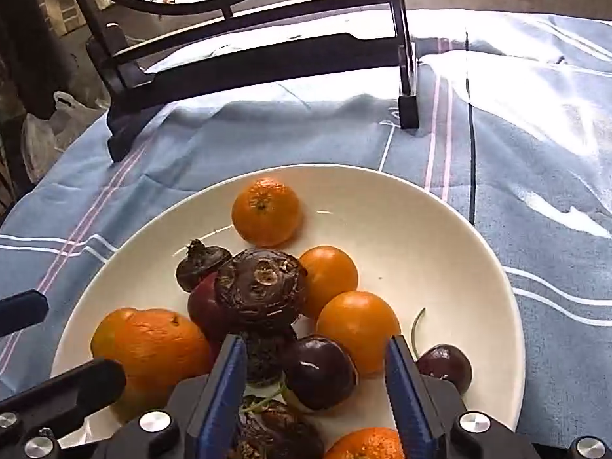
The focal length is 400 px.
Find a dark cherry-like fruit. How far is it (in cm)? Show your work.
Pixel: (319, 370)
Endpoints: (315, 334), (324, 410)
Apparent size = sqrt((324 - 315)^2 + (410 - 334)^2) = 77 px
Real size: about 3.0 cm
Depth = focal length * real size / apparent size = 400 * 3.0 / 77 = 15.6 cm
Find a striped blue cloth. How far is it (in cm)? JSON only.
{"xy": [584, 112], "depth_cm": 29.6}
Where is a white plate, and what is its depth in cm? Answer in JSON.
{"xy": [417, 251], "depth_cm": 21.9}
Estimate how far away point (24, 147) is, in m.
1.016
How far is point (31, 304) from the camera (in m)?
0.178
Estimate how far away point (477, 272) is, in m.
0.186
